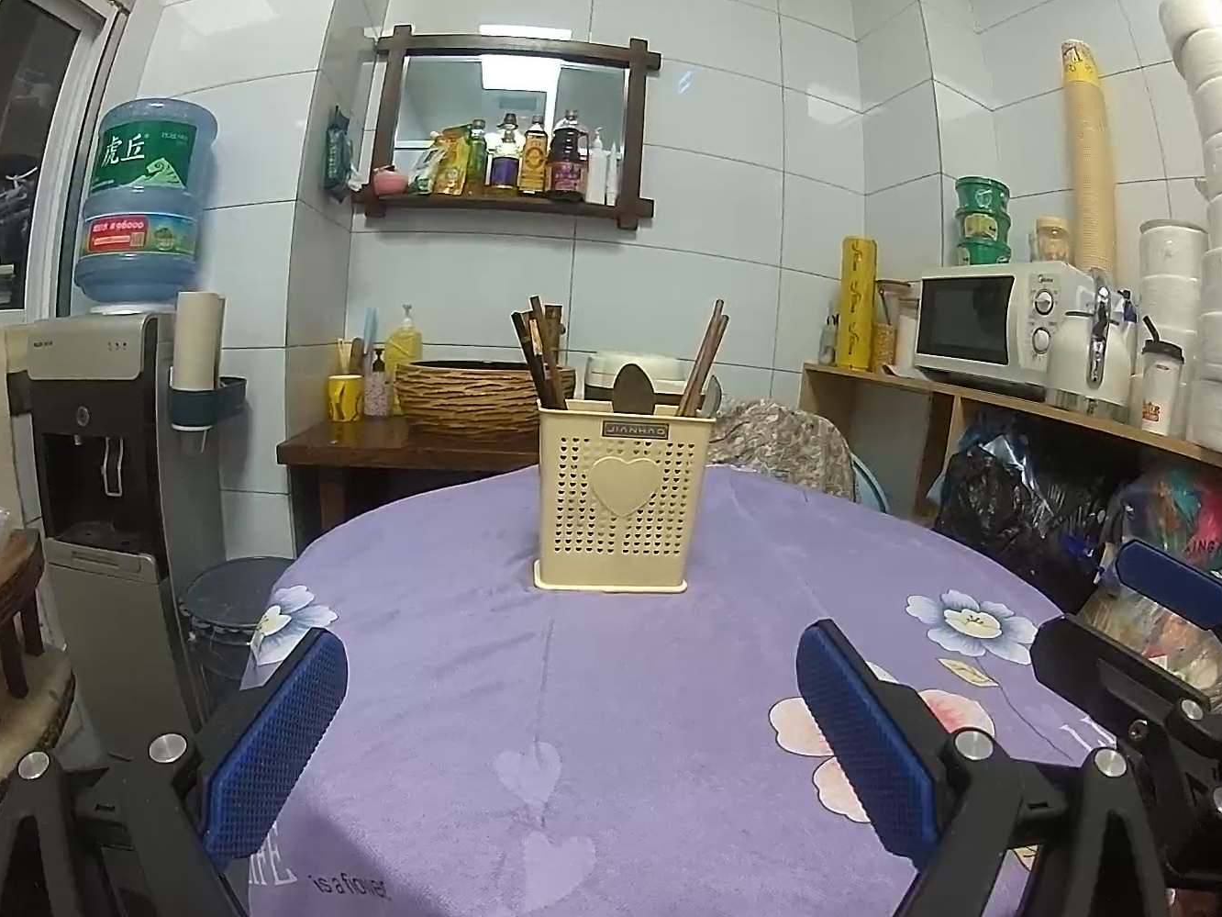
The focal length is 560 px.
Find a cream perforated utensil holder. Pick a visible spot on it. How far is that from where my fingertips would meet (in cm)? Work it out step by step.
Where the fingertips would meet: at (570, 614), depth ≈ 13.1 cm
Cream perforated utensil holder: at (617, 479), depth ≈ 44.5 cm
Ahead = object depth − fingertip depth = 44.5 − 13.1 = 31.4 cm
Right of the fingertips ≈ 3.7 cm
Down from the fingertips ≈ -2.6 cm
Distance = √(ahead² + right² + down²) = √(31.4² + 3.7² + (-2.6)²) = 31.7 cm
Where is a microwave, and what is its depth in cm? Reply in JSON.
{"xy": [990, 322], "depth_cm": 88.5}
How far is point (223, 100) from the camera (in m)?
0.825
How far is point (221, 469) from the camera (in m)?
1.014
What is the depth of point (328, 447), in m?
0.976
